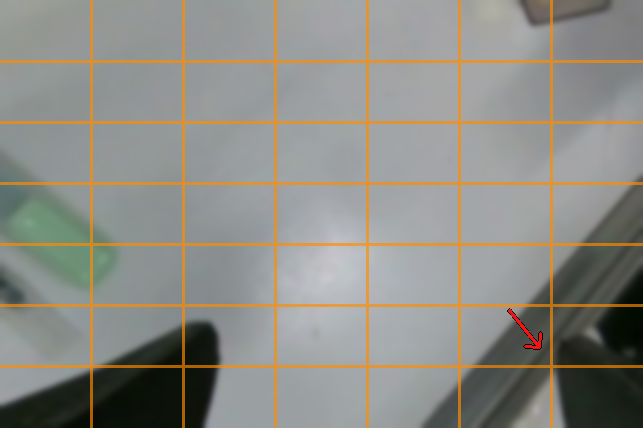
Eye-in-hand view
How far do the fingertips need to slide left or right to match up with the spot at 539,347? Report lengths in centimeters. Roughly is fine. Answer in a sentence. Compared with the fingertips, the spot at 539,347 sits off to the side by 11 centimeters right.
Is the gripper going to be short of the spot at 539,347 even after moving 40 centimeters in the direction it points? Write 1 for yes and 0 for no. 0
